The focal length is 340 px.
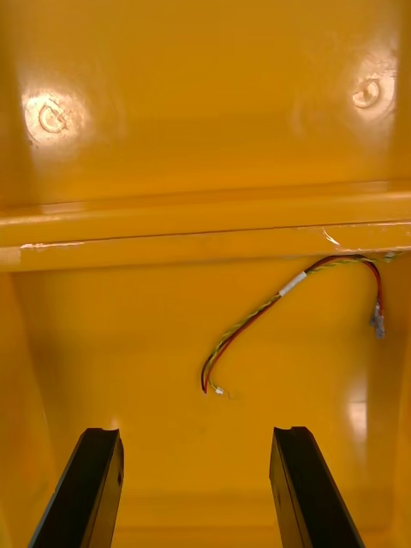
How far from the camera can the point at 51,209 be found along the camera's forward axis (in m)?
0.209

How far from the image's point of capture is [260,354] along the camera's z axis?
26.8cm

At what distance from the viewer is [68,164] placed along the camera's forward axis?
0.775ft

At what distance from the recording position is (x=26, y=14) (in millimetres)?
213

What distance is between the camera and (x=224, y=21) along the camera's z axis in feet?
0.689

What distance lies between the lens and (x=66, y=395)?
0.284 m

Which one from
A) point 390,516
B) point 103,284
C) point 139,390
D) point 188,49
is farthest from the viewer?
point 390,516

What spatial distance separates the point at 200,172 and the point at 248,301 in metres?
0.101

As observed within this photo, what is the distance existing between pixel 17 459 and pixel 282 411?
214 millimetres

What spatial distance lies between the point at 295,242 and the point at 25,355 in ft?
0.753

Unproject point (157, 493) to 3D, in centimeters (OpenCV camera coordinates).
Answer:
(-3.8, 20.2, 30.7)

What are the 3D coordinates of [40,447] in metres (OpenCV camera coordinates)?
(-0.135, 0.149, 0.287)

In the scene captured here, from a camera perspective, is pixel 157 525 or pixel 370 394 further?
pixel 157 525

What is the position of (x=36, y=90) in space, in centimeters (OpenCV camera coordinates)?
(-10.9, -12.3, 22.5)

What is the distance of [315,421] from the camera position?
28.2 centimetres

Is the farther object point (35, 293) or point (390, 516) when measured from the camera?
point (390, 516)

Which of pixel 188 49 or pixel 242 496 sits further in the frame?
pixel 242 496

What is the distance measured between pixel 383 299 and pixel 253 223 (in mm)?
141

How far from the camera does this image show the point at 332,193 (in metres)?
0.179

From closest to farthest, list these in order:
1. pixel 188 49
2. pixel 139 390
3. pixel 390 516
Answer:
1. pixel 188 49
2. pixel 139 390
3. pixel 390 516

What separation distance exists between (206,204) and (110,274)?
110 millimetres

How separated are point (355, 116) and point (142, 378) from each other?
24.8 centimetres

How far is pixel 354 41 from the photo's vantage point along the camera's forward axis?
210mm
